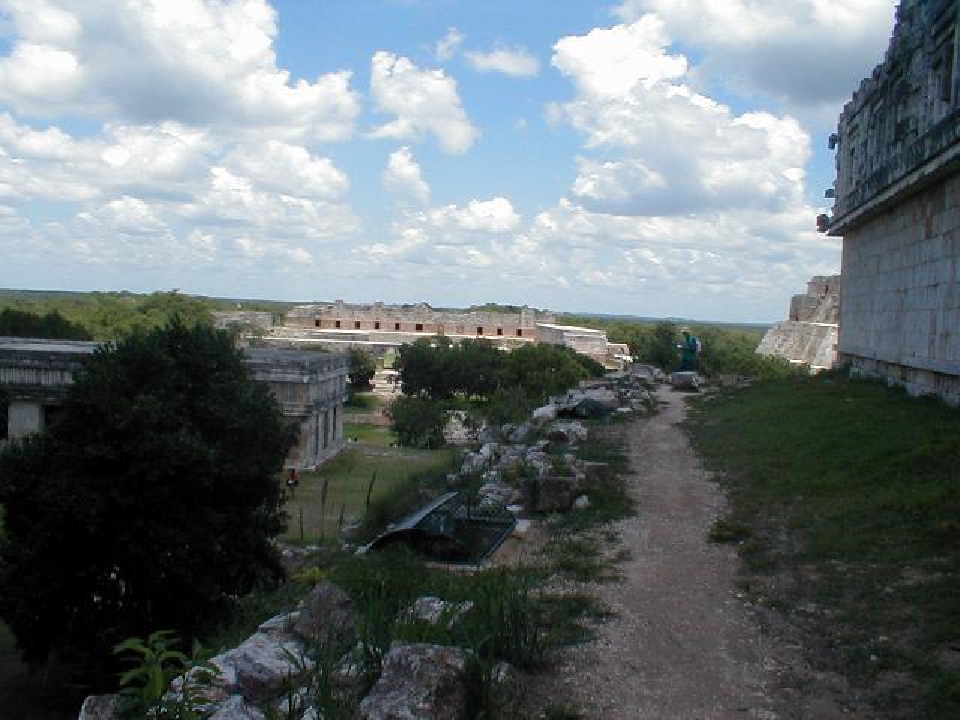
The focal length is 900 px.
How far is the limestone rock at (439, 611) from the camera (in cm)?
497.9
